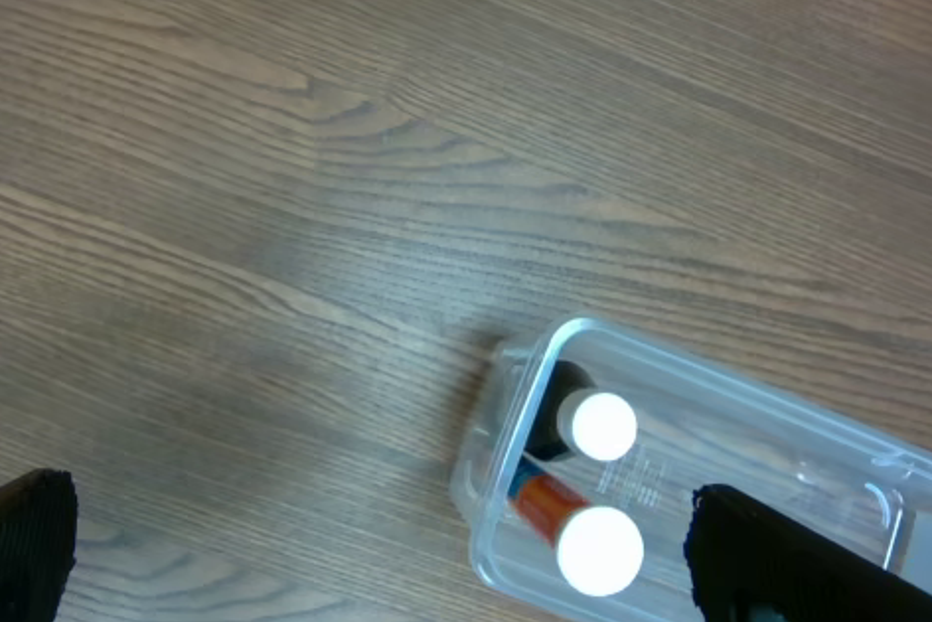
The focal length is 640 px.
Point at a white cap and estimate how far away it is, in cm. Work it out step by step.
Pixel: (599, 544)
Edge pixels: (599, 506), (599, 595)
Span in pixels = 595 - 506 = 89 px
Actual span ~ 3.4 cm
Depth = focal length * actual span / span in pixels = 640 * 3.4 / 89 = 24.4 cm
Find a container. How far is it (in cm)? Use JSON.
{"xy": [915, 512], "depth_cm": 41.7}
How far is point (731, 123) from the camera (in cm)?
42.1
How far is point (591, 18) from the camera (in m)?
0.412
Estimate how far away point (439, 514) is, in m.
0.380
